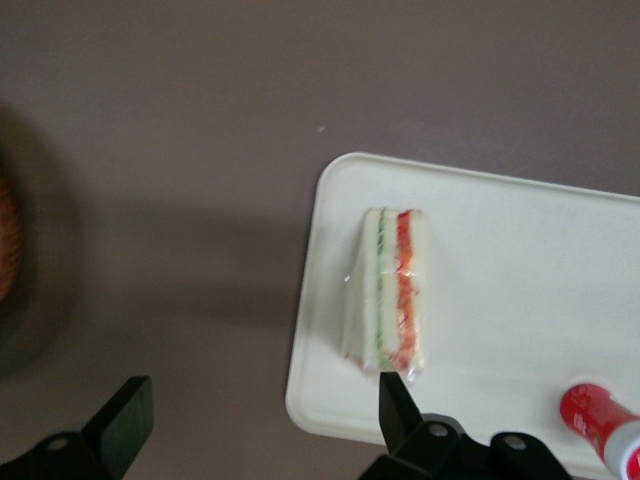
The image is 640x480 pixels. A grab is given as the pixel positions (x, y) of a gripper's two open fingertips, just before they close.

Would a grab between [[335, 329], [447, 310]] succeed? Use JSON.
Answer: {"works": true}

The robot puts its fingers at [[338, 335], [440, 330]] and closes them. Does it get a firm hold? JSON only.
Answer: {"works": true}

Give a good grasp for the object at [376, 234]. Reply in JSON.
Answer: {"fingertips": [[337, 310], [448, 326]]}

